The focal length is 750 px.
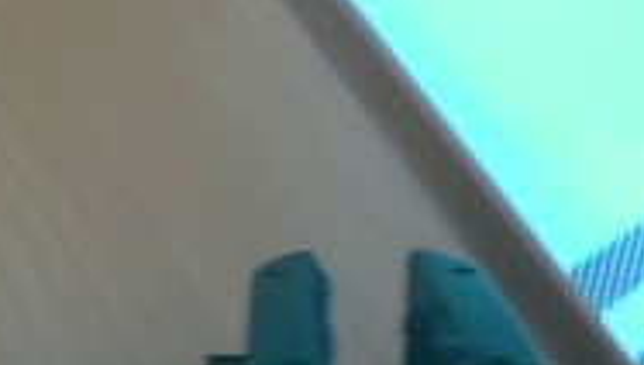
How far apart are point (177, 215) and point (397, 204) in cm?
4.9

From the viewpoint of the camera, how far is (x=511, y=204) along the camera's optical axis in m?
0.16

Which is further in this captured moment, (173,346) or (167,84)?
(167,84)

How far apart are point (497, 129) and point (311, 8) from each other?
0.175ft

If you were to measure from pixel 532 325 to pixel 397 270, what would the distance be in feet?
0.10

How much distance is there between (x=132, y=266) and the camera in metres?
0.15

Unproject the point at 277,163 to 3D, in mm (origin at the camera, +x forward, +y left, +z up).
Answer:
(169, 10, 4)

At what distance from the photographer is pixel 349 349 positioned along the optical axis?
15.2cm

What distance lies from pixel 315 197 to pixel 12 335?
70 millimetres

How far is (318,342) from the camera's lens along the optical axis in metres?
0.08

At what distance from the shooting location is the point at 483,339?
0.269ft

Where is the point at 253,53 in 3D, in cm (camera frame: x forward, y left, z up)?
(18.2, 1.7, 3.0)

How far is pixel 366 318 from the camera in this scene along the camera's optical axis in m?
0.15

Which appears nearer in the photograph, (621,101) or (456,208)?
(456,208)

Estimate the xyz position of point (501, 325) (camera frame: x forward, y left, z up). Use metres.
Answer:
(0.085, -0.020, -0.016)

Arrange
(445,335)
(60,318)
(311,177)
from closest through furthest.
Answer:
(445,335), (60,318), (311,177)

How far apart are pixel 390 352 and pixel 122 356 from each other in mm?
55

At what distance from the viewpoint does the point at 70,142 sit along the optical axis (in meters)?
0.17

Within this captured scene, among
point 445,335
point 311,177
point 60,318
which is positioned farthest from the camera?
point 311,177

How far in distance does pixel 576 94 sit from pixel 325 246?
77 mm

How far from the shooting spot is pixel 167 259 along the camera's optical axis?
157mm

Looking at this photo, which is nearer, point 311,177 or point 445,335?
point 445,335

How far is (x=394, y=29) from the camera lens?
19.3cm
